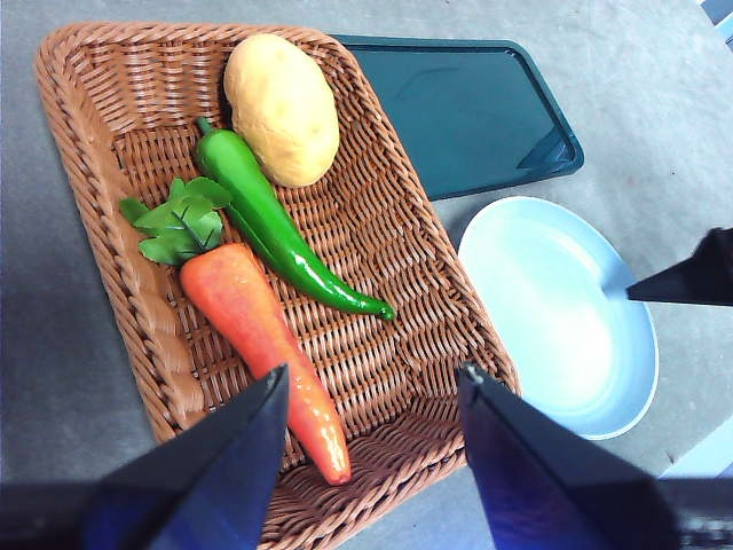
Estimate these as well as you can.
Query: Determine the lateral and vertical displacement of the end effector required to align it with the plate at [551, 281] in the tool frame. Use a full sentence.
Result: To line the gripper up with the plate at [551, 281] in its own frame, it should move 152 mm right and 90 mm down.
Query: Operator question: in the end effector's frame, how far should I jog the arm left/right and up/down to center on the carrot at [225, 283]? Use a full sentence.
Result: To center the carrot at [225, 283] on the tool axis, the gripper moves 78 mm left and 27 mm down.
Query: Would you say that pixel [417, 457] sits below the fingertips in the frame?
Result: Yes.
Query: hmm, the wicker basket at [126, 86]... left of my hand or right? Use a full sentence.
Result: The wicker basket at [126, 86] lies to the gripper's left.
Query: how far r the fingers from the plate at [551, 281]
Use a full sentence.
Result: The straight-line distance between the gripper tips and the plate at [551, 281] is 352 mm.
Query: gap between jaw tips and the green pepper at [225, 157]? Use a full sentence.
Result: The Euclidean distance from the gripper fingertips to the green pepper at [225, 157] is 224 mm.
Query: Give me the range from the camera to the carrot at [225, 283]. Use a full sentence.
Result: Along the camera's viewing axis, the carrot at [225, 283] is 270 mm out.
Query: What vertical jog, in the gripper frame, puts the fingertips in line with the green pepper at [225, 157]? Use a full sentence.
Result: The gripper's vertical error to the green pepper at [225, 157], expressed in its own frame, is 29 mm up.
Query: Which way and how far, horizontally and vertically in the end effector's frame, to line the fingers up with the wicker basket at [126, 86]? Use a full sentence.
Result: The in-plane displacement from the gripper axis to the wicker basket at [126, 86] amounts to 149 mm left and 68 mm up.
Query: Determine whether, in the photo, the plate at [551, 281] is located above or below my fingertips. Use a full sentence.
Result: The plate at [551, 281] appears above the fingertips in the photo.
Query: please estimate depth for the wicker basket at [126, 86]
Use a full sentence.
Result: The distance from the camera to the wicker basket at [126, 86] comes out to 313 mm.
